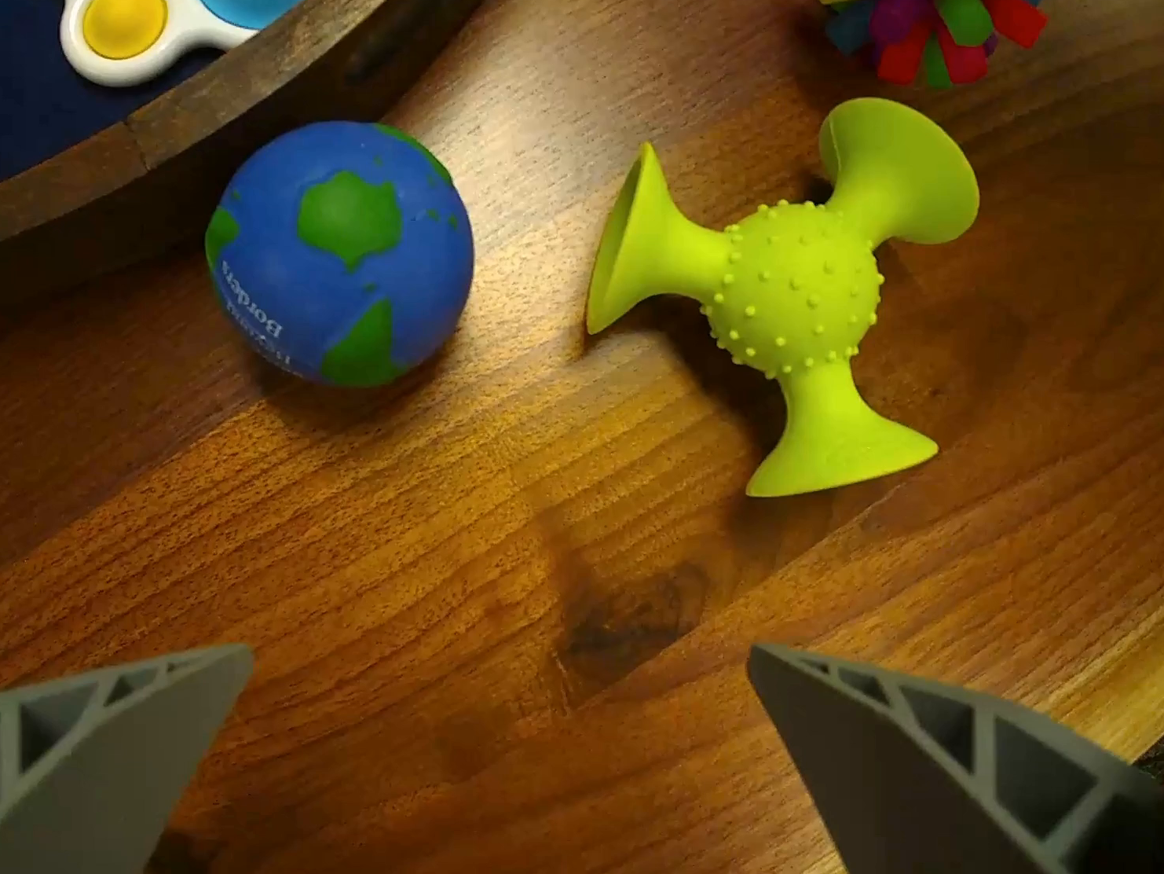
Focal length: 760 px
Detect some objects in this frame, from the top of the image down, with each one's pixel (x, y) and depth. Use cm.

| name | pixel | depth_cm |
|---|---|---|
| blue globe ball | [343, 252] | 16.2 |
| yellow-green suction cup toy | [790, 291] | 18.9 |

